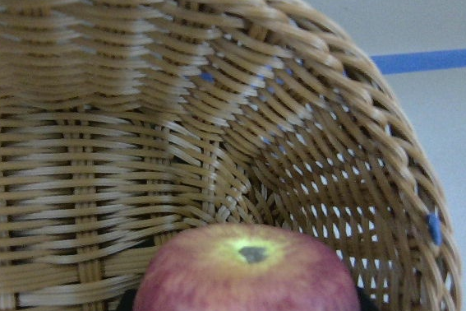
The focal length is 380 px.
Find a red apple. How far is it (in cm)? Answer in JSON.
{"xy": [249, 294], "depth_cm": 11.5}
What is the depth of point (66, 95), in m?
0.147
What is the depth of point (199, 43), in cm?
12.7
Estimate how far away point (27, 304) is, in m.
0.154
